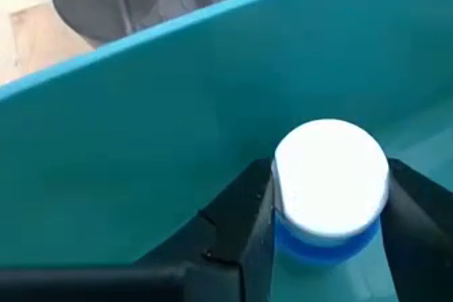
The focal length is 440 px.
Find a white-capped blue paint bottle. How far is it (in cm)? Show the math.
Pixel: (328, 189)
Endpoints: (274, 191), (388, 191)
Size in the image = 388 - 274 = 114 px
Actual size ~ 2.4 cm
Depth = focal length * actual size / size in the image = 440 * 2.4 / 114 = 9.3 cm
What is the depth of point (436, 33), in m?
0.14
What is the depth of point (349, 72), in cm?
13.2
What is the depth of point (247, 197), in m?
0.08
